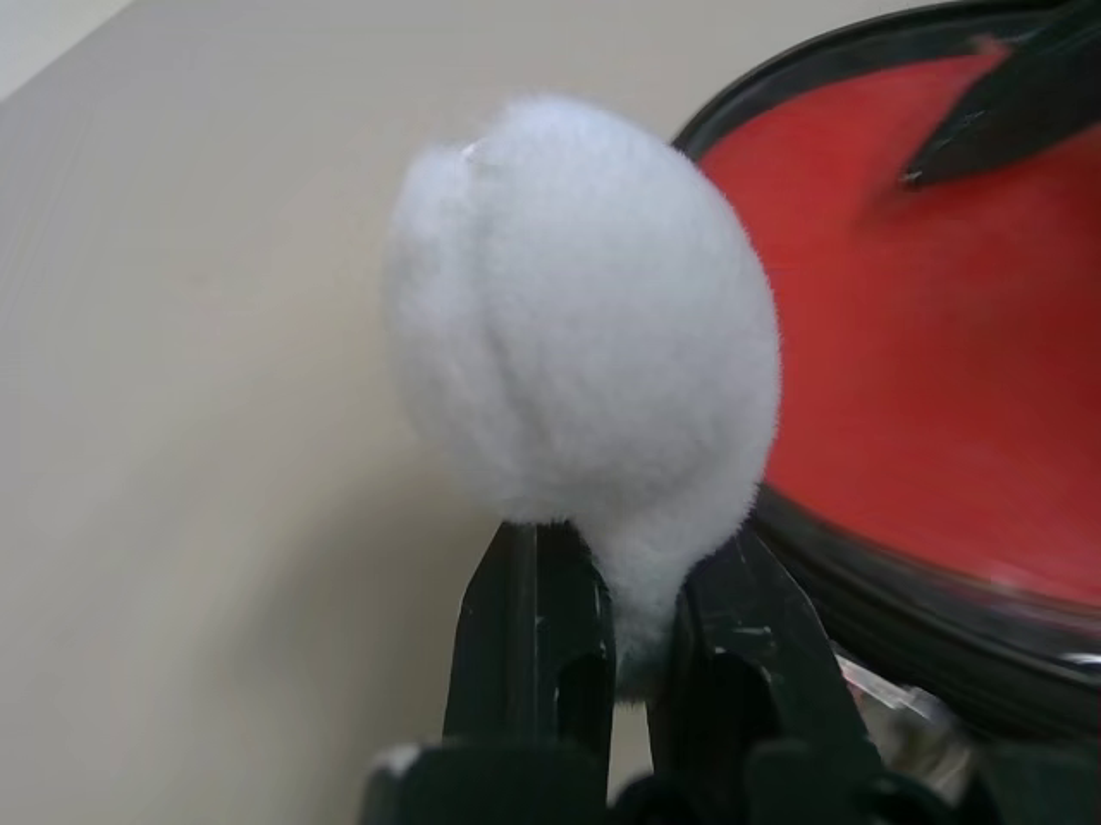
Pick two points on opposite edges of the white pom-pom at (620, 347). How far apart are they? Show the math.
Physical size ≈ 3.6 cm
Edge pixels: (459, 476), (748, 246)
Apparent size = √((748 − 459)² + (476 − 246)²) = 369 px
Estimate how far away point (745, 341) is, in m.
0.062
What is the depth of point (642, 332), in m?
0.057
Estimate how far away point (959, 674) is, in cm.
8.2
